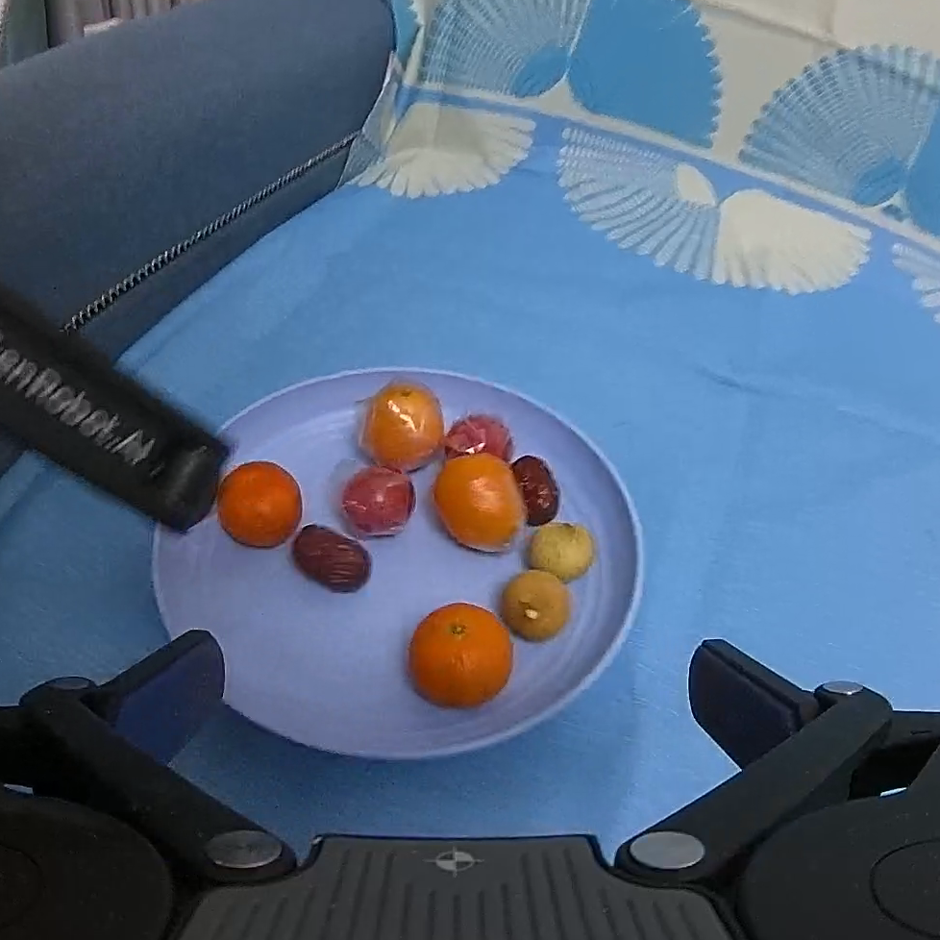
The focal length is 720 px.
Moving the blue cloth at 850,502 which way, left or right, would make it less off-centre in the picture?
left
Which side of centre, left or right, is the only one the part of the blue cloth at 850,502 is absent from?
left
